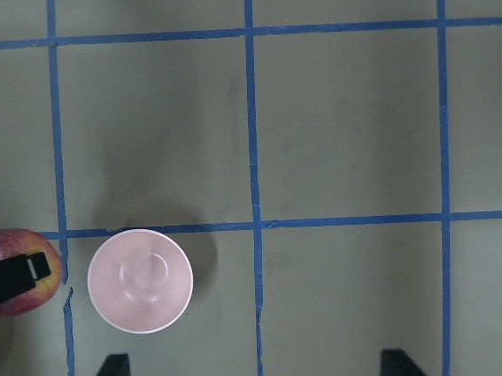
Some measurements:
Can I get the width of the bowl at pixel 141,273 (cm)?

The real width of the bowl at pixel 141,273 is roughly 11.7 centimeters.

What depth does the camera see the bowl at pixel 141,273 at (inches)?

The bowl at pixel 141,273 sits 20.4 inches from the camera.

